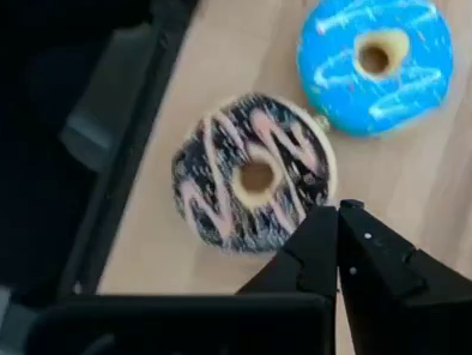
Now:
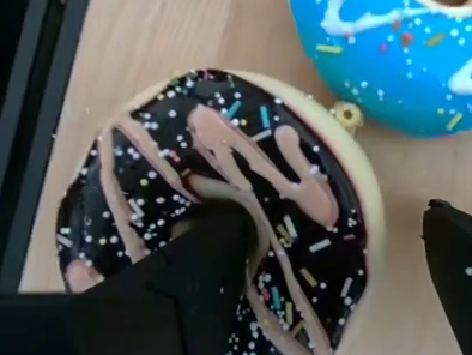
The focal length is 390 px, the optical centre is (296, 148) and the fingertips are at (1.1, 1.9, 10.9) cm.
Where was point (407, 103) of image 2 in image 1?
[349, 118]
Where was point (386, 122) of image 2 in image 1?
[339, 127]
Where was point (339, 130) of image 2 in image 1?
[319, 128]
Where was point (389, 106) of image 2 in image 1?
[341, 119]
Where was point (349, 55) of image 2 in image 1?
[324, 94]
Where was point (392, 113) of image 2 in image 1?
[342, 122]
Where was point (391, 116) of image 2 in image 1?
[342, 124]
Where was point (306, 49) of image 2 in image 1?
[303, 88]
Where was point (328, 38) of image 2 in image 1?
[315, 85]
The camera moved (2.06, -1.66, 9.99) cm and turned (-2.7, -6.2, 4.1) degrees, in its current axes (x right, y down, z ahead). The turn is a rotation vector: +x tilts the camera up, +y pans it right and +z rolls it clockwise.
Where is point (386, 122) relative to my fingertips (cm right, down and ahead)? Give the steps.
Same point in image 1: (339, 127)
Lens distortion: small
Corrected for the turn = (339, 127) rotated by (2.7, 6.2, -4.1) degrees = (380, 103)
Parallax in y = 103 - 122 = -19 px
Pixels from centre = 103 - 148 = -45 px
Depth = (focal length * move down - pixels from centre * move ahead) / parallax = (390 * (-1.66) - (-45) * 9.99) / (-19) = (-647.4 - (-449.55)) / (-19) = -197.85 / (-19) = 10.4 cm
Right of the camera = (x - centre x) * depth / focal length = (386 - 296) * 10.4 / 390 = 2.4 cm
Down from the camera = (y - centre y) * depth / focal length = (122 - 148) * 10.4 / 390 = -0.7 cm
Offset = (right, down, depth) - fingertips = (2.4, -0.7, 10.4) - (1.1, 1.9, 10.9) = (1.3, -2.6, -0.5) cm
Would closing now pinch that exact spot? no
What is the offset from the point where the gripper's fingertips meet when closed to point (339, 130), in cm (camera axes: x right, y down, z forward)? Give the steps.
Same point in image 1: (319, 128)
Lens distortion: small
Corrected for the turn = (319, 128) rotated by (2.7, 6.2, -4.1) degrees = (360, 106)
Parallax in y = 106 - 130 = -24 px
Pixels from centre = 106 - 148 = -42 px
Depth = (focal length * move down - pixels from centre * move ahead) / parallax = (390 * (-1.66) - (-42) * 9.99) / (-24) = (-647.4 - (-419.58)) / (-24) = -227.82 / (-24) = 9.5 cm
Right of the camera = (x - centre x) * depth / focal length = (339 - 296) * 9.5 / 390 = 1.0 cm
Down from the camera = (y - centre y) * depth / focal length = (130 - 148) * 9.5 / 390 = -0.4 cm
Offset = (right, down, depth) - fingertips = (1.0, -0.4, 9.5) - (1.1, 1.9, 10.9) = (-0.1, -2.3, -1.4) cm
Would closing now pinch that exact spot? no
